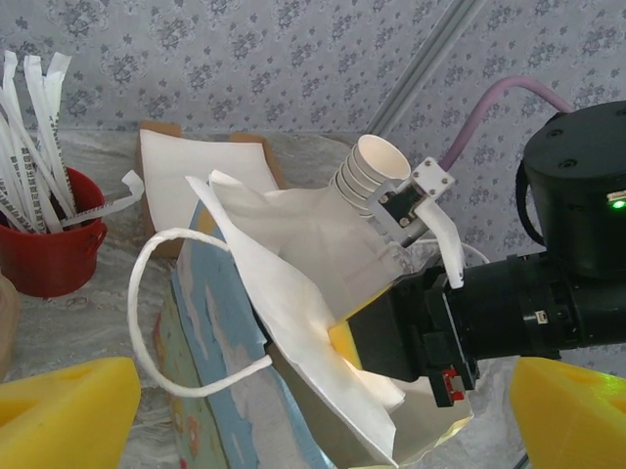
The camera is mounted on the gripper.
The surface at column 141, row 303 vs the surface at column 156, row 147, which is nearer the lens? The closer one is the surface at column 141, row 303.
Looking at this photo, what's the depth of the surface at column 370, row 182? That's 20.8 inches.
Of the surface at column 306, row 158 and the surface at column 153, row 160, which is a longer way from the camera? It's the surface at column 306, row 158.
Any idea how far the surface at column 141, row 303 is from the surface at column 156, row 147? approx 9.4 inches
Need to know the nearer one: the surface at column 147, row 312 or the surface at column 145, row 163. It's the surface at column 147, row 312.
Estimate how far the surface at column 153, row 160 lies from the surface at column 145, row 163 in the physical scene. Just about 0.5 inches.
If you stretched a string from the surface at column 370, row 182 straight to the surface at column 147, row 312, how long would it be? Roughly 13.0 inches.
